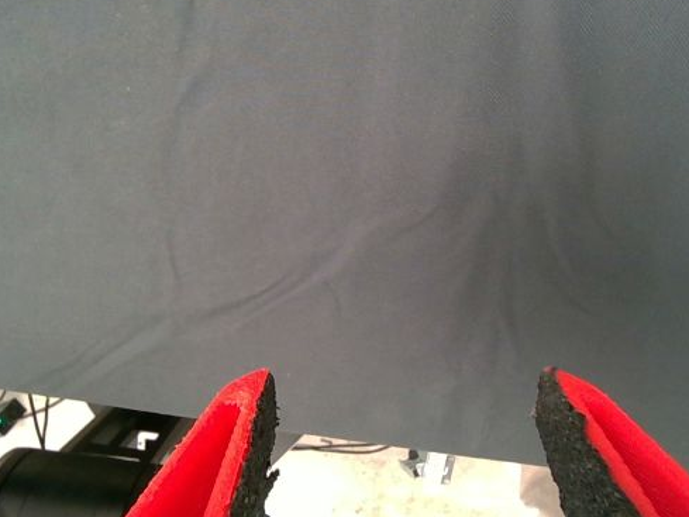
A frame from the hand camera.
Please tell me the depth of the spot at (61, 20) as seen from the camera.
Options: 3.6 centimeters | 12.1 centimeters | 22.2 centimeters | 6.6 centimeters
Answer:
22.2 centimeters
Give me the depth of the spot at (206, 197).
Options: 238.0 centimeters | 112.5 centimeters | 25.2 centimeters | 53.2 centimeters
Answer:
25.2 centimeters
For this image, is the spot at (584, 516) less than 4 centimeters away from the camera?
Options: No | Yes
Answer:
No
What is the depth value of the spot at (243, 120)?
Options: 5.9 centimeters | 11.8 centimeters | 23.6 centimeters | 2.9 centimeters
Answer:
23.6 centimeters
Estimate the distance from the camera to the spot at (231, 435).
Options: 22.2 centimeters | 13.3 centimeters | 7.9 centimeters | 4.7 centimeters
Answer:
7.9 centimeters
